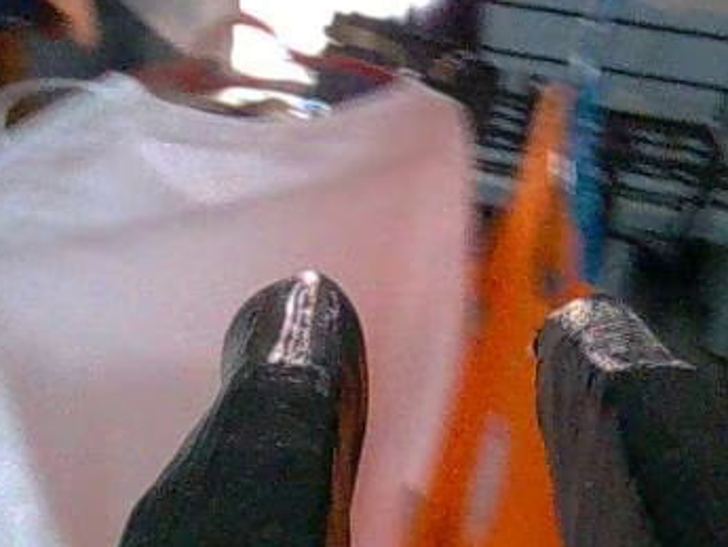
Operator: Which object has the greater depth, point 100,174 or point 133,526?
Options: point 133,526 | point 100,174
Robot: point 100,174
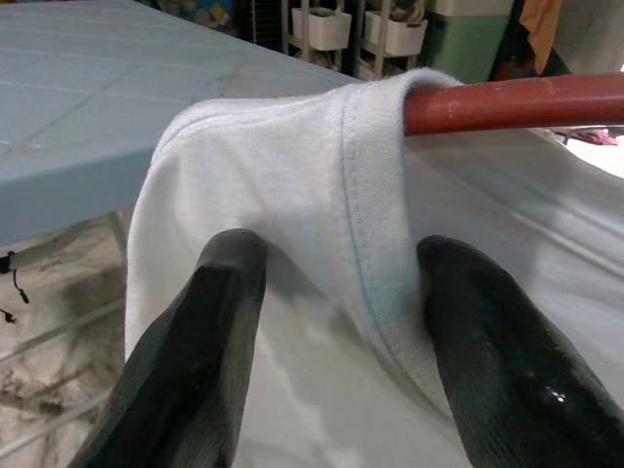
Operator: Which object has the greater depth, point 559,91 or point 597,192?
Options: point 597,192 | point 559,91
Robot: point 597,192
